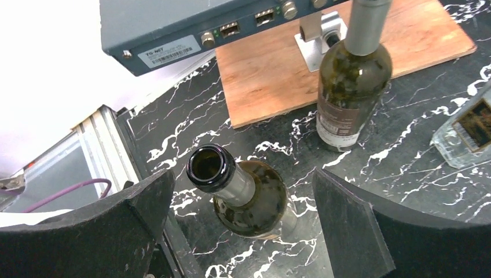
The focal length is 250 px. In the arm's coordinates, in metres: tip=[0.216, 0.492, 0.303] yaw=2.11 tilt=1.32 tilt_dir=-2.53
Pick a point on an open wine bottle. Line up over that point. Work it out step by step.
Open wine bottle: pixel (249, 194)
Spot straight below the gripper: (262, 197)
Error right in the image ≈ -0.006 m
Error up in the image ≈ -0.001 m
Image right, in the arm's axes = (cos(yaw), sin(yaw)) = (cos(2.11), sin(2.11)) = (-0.513, 0.858)
Image up, in the arm's axes = (-sin(yaw), cos(yaw)) = (-0.858, -0.513)
Move = error right × image right + error up × image up = -0.006 × (-0.513, 0.858) + (-0.001) × (-0.858, -0.513) = (0.004, -0.005) m
Goal = tip + move = (0.216, 0.492) + (0.004, -0.005) = (0.220, 0.487) m
Length of the move = √(0.004² + (-0.005)²) = 0.006 m
Lined up before moving (within 0.02 m)? 0.006 < 0.02, so yes
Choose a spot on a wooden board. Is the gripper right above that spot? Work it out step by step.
Wooden board: pixel (278, 75)
Spot straight below the gripper: (262, 197)
Error right in the image ≈ 0.007 m
Error up in the image ≈ 0.278 m
Image right, in the arm's axes = (cos(yaw), sin(yaw)) = (cos(2.11), sin(2.11)) = (-0.513, 0.858)
Image up, in the arm's axes = (-sin(yaw), cos(yaw)) = (-0.858, -0.513)
Move = error right × image right + error up × image up = 0.007 × (-0.513, 0.858) + 0.278 × (-0.858, -0.513) = (-0.242, -0.137) m
Goal = tip + move = (0.216, 0.492) + (-0.242, -0.137) = (-0.026, 0.355) m
Length of the move = √((-0.242)² + (-0.137)²) = 0.278 m
Lined up (within 0.02 m)? 0.278 ≥ 0.02, so no
